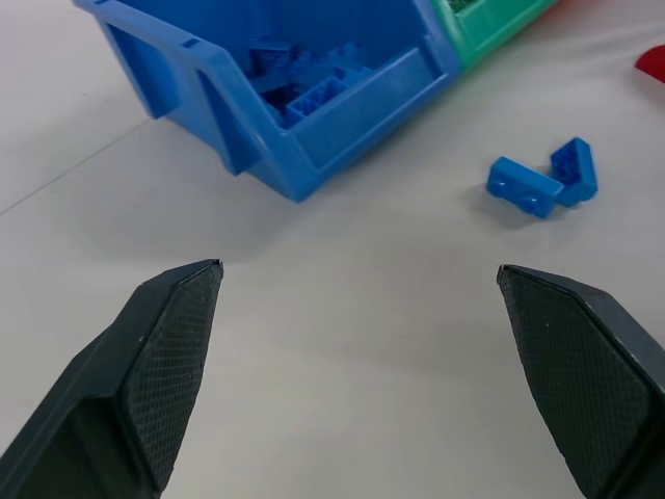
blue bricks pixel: [542, 180]
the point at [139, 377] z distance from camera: 0.06 m
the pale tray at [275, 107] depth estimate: pale tray not found
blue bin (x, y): [272, 96]
